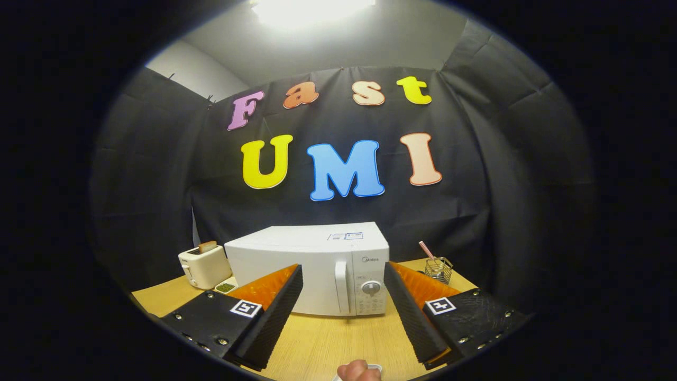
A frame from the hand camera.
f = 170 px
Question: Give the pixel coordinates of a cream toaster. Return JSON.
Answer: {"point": [203, 265]}

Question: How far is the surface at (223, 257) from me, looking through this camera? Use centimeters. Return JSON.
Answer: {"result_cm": 55}

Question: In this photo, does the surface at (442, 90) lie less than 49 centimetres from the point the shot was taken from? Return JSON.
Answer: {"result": false}

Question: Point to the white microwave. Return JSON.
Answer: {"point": [309, 267]}

